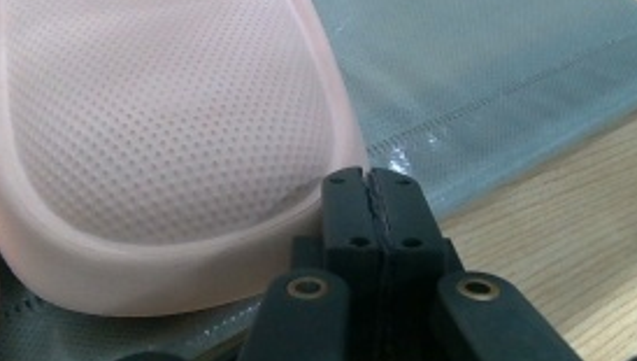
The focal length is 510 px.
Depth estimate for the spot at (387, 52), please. 178 millimetres.
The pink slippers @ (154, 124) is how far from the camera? 107 millimetres.
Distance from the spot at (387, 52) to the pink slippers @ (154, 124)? 97 millimetres.
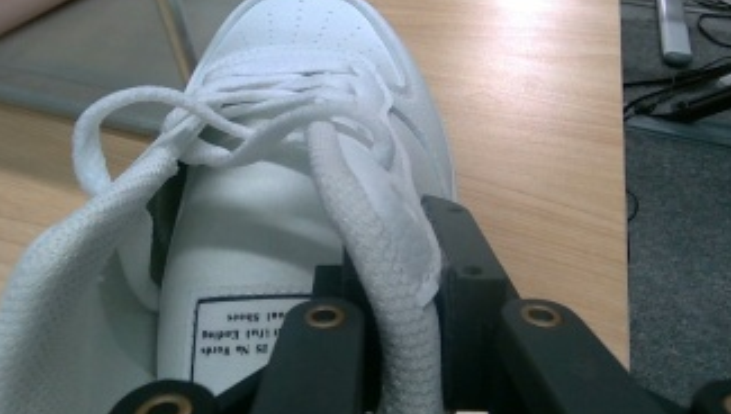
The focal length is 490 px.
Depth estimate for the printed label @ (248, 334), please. 91 millimetres.
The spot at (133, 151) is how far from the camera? 261 millimetres.
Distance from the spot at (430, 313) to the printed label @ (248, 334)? 36 millimetres.
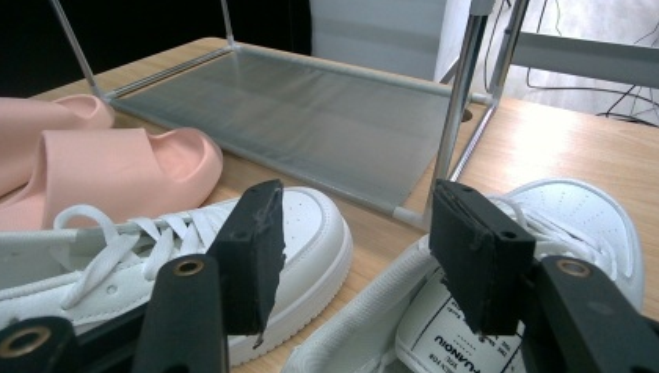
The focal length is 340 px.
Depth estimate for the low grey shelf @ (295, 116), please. 429 millimetres.
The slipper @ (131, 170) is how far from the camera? 264 millimetres.
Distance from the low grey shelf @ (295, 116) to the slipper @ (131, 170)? 213 millimetres.
